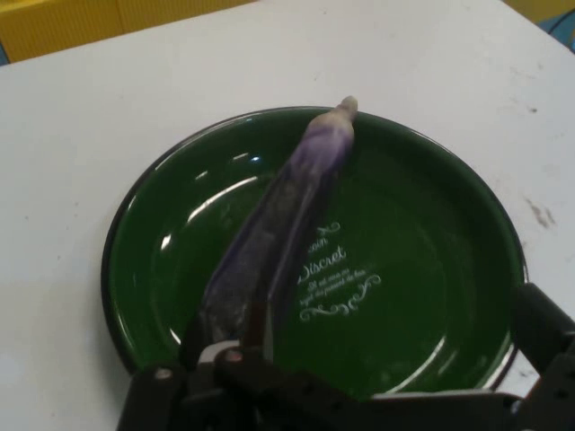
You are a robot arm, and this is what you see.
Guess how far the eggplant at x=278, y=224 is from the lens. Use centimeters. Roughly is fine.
approximately 29 centimeters
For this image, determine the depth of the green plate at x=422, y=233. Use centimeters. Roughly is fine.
approximately 33 centimeters
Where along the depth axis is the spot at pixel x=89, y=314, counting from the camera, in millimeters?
approximately 299 millimeters
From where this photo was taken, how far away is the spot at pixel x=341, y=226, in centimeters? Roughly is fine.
approximately 34 centimeters
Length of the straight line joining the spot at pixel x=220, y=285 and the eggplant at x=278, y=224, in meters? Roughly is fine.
approximately 0.05 meters
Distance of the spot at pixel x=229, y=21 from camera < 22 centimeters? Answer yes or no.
no
